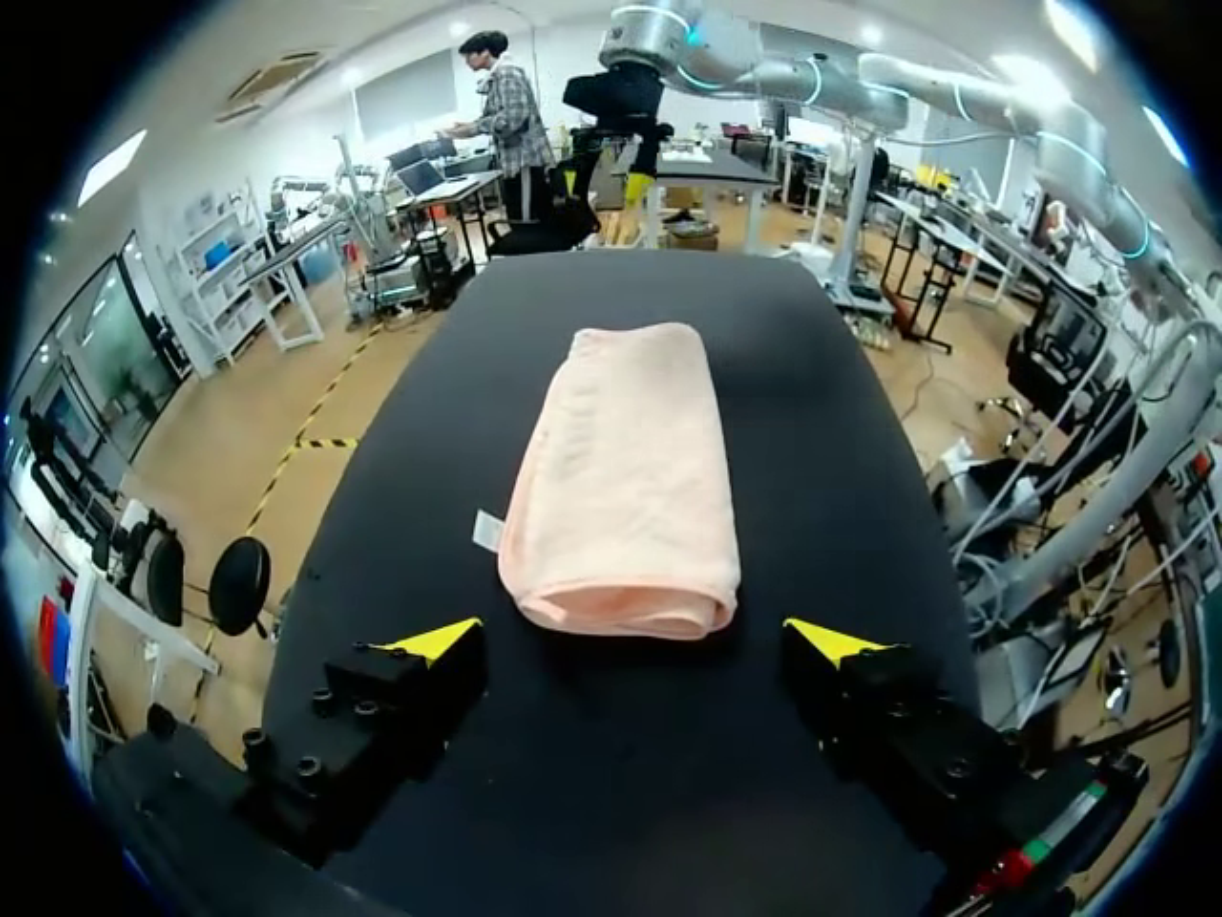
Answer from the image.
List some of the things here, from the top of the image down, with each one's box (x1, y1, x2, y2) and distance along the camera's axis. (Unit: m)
1. laptop: [395, 160, 477, 199]; 1.562 m
2. black office chair: [487, 164, 601, 258]; 1.791 m
3. cardboard box: [664, 187, 701, 210]; 2.791 m
4. folded pink towel: [498, 323, 741, 640]; 0.309 m

